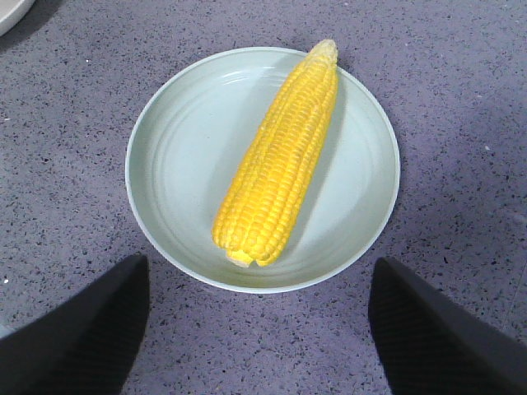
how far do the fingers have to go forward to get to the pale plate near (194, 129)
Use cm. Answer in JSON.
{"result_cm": 21.6}
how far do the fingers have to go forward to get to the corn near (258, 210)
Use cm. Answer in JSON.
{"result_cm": 12.9}
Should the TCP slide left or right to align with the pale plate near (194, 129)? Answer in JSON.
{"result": "left"}
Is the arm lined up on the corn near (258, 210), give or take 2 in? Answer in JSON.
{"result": true}
